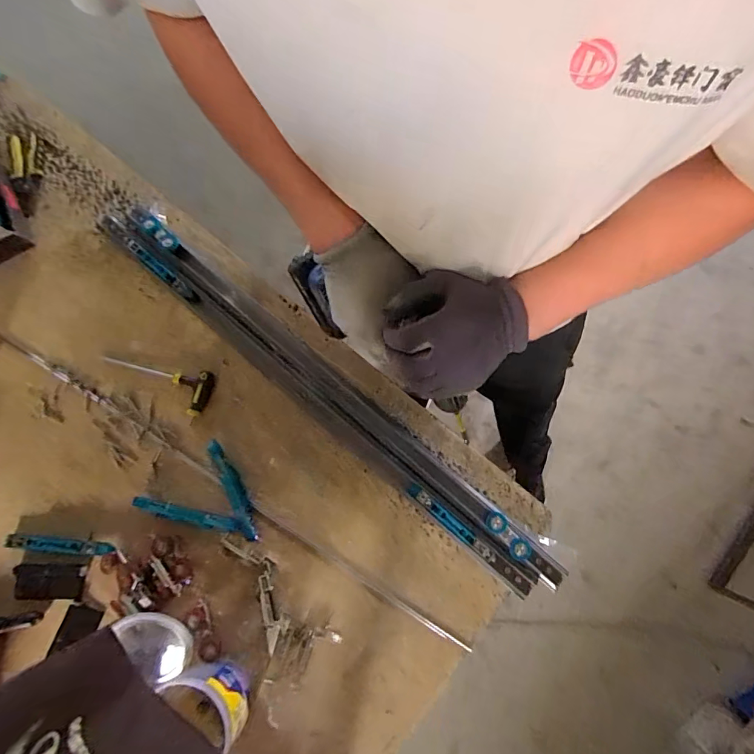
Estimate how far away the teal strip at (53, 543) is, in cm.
65.4
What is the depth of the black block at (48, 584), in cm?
66.6
